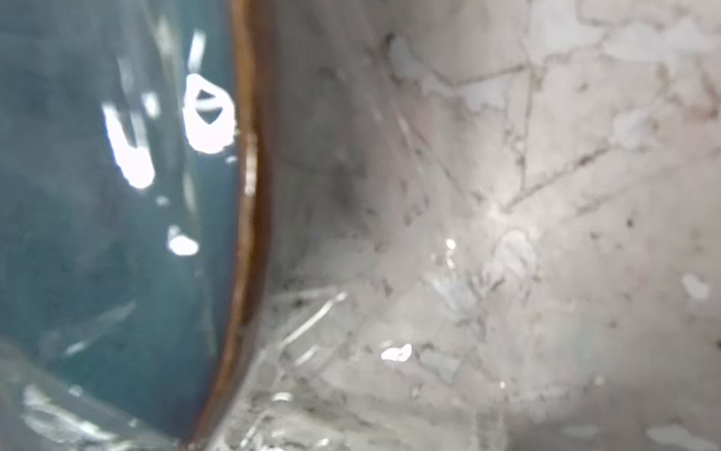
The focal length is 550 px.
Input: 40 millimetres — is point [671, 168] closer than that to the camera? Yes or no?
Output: no
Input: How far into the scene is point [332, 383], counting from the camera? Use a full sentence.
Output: As far as I can tell, point [332, 383] is 115 millimetres from the camera.
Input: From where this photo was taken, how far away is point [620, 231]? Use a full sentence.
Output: The distance from the camera to point [620, 231] is 69 millimetres.
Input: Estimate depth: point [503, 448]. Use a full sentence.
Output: The distance from the camera to point [503, 448] is 96 millimetres.
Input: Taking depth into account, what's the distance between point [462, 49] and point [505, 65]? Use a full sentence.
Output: Taking depth into account, point [462, 49] and point [505, 65] are 6 millimetres apart.
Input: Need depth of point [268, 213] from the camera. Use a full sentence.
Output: The camera depth at point [268, 213] is 64 millimetres.
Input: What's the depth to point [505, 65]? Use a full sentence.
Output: The distance between the camera and point [505, 65] comes out to 71 millimetres.
